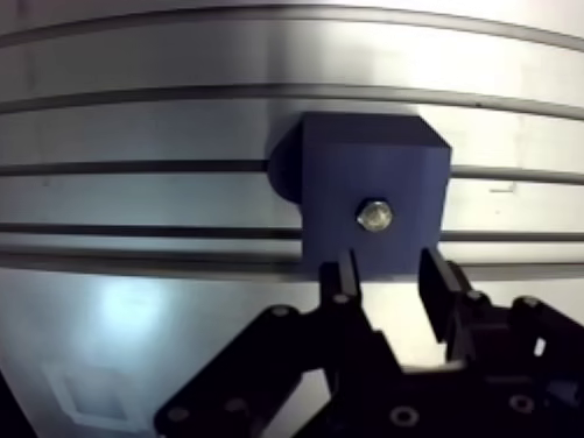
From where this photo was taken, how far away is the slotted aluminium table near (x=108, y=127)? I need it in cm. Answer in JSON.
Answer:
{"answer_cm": 28.1}
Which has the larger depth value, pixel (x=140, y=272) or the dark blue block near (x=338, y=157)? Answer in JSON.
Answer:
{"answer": "pixel (x=140, y=272)"}
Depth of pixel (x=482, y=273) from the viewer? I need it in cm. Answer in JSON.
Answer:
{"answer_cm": 31.8}
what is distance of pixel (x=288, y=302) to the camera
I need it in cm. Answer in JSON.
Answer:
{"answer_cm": 32.6}
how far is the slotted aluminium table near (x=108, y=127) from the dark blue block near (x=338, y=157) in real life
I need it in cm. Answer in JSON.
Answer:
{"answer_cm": 16.4}
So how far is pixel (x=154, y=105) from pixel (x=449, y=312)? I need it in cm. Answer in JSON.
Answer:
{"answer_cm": 22.2}
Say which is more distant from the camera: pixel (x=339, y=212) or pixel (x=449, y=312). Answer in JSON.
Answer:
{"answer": "pixel (x=339, y=212)"}
